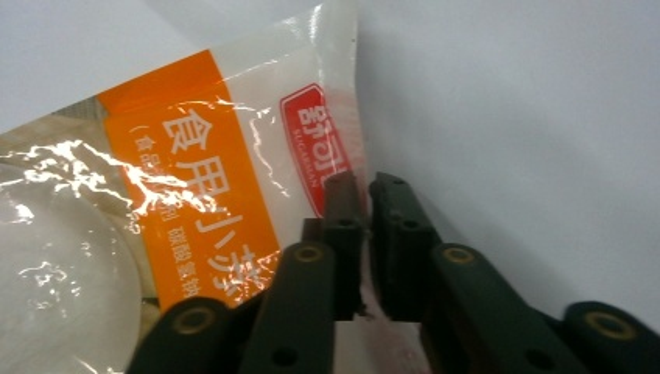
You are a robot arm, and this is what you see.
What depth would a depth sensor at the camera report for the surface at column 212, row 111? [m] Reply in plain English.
It's roughly 0.10 metres from the lens.
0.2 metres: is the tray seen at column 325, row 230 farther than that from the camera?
The camera can't see the tray from here.
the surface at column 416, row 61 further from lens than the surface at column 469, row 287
Yep
